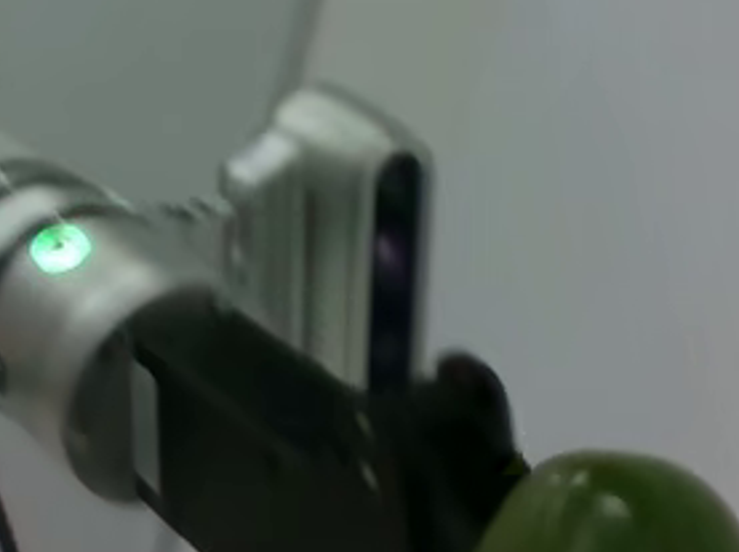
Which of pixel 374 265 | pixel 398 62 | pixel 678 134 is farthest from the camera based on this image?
pixel 398 62

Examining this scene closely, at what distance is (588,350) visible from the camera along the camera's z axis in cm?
85.3

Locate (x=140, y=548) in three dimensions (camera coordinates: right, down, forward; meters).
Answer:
(-0.188, 0.223, 1.325)

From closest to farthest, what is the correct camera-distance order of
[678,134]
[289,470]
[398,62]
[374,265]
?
[289,470]
[374,265]
[678,134]
[398,62]

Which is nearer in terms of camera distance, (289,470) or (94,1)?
(289,470)

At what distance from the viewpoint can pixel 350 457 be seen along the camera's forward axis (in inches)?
13.31

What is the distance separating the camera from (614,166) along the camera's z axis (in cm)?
87.2

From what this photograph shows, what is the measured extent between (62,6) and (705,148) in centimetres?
66.6

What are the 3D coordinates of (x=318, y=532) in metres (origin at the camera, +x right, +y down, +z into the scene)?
(-0.011, 0.054, 0.348)

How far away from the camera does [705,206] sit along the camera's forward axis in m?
0.796

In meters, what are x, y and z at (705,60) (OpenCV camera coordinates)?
(0.166, -0.108, 0.823)

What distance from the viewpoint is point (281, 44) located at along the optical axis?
4.506 feet

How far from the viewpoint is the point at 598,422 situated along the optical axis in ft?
2.722

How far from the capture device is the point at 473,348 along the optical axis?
95.6cm

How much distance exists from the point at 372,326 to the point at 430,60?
0.670 metres

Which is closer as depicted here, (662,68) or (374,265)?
(374,265)

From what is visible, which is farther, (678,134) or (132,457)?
(678,134)

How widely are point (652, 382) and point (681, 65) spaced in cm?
16.4

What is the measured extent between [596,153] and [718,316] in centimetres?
15.4

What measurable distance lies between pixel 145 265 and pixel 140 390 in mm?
39

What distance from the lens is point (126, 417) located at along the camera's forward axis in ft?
1.351

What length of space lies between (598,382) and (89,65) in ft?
2.064

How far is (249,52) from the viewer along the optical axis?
1.364 m
